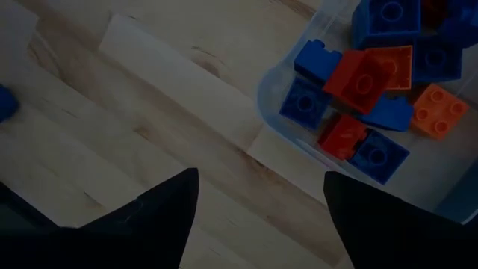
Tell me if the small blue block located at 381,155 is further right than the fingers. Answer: yes
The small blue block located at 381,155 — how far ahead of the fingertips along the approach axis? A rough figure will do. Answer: 0.07 metres
